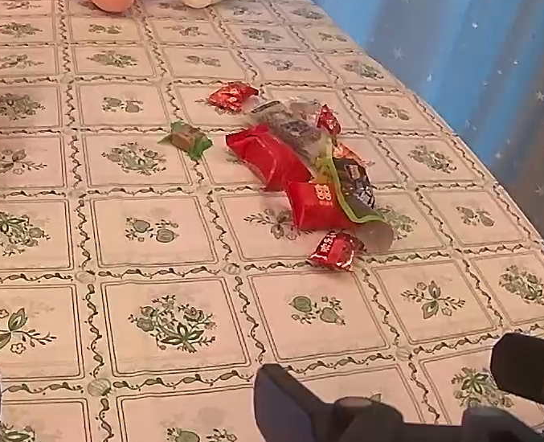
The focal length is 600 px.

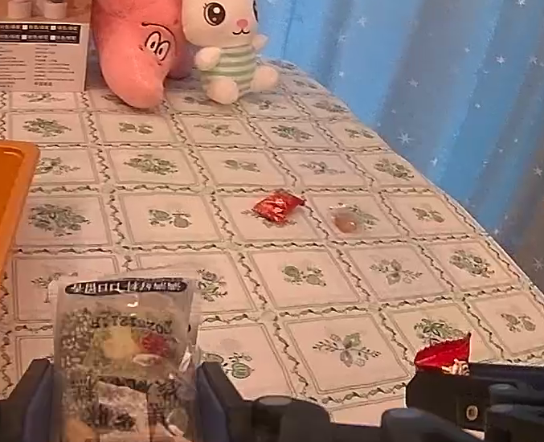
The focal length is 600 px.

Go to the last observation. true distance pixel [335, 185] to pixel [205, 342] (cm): 29.7
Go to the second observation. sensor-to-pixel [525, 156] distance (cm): 127.8
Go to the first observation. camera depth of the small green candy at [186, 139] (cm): 50.5
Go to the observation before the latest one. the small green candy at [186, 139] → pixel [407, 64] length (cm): 76.0
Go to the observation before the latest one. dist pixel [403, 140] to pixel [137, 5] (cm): 39.1
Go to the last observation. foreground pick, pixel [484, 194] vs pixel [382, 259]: pixel [382, 259]
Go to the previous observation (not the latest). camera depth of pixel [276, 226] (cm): 46.2
